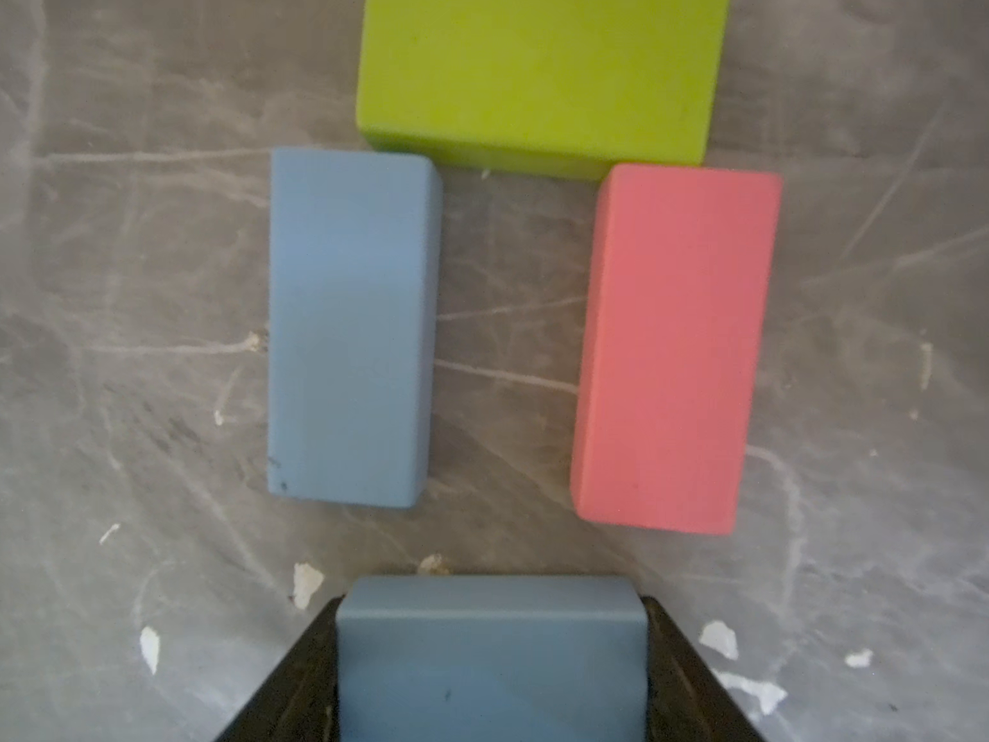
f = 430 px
### If the pink block at column 678, row 349 were pushed sideways toward the image's middle, would it go left or right?
left

### If you cut the photo vertically between the light blue block at column 489, row 667 and the pink block at column 678, row 349, would the pink block at column 678, row 349 be on the right-hand piece?
yes

